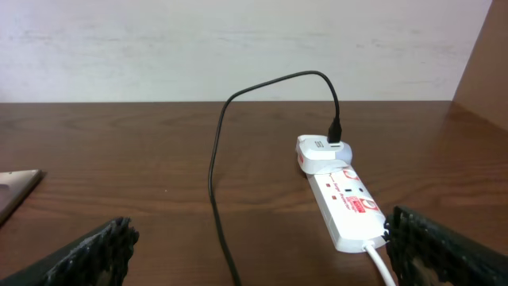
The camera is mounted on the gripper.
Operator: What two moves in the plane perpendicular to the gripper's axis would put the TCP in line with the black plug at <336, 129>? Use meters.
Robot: Go 0.110 m to the right and 0.056 m down.
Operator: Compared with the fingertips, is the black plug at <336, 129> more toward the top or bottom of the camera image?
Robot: The black plug at <336, 129> is nearer the top of the camera image than the fingertips.
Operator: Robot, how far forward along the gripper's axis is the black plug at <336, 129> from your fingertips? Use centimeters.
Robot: Approximately 24.6 cm.
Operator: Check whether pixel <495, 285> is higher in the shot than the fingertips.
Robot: No.
